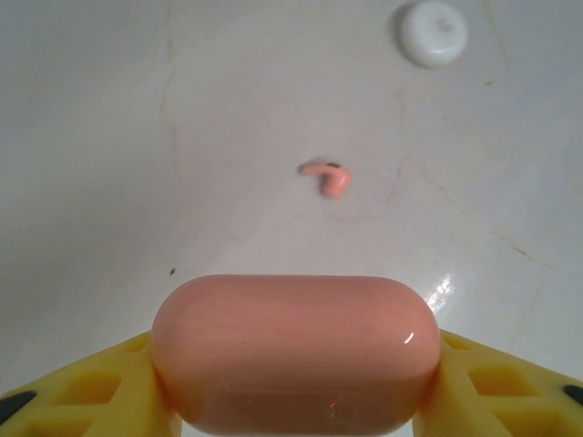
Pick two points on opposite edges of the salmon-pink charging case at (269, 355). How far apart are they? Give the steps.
Physical span ≈ 5.5 cm
Edge pixels: (152, 355), (439, 355)
Apparent span = 439 − 152 = 287 px
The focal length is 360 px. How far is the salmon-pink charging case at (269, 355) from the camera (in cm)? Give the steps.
Distance = focal length × physical span ÷ apparent span = 360 × 5.5 ÷ 287 = 6.9 cm
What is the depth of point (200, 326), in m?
0.065
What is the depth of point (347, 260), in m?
0.235
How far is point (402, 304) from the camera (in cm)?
6.9
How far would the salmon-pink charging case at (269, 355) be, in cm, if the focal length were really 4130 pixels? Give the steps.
Distance = focal length × physical span ÷ apparent span = 4130 × 5.5 ÷ 287 = 79.1 cm
